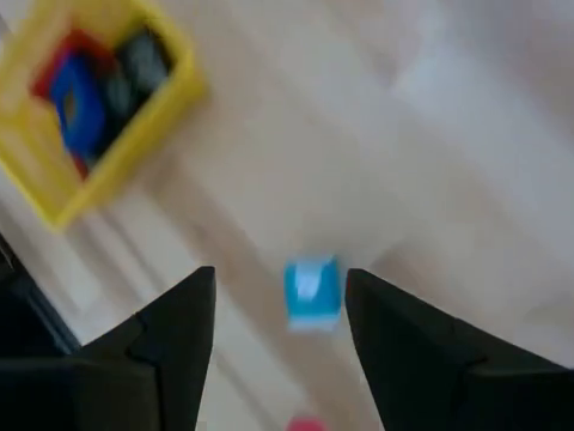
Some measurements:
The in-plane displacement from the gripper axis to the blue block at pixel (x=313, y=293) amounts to 2.9 cm to the right and 6.5 cm down.
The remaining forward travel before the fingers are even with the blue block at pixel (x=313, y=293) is 10.1 cm.
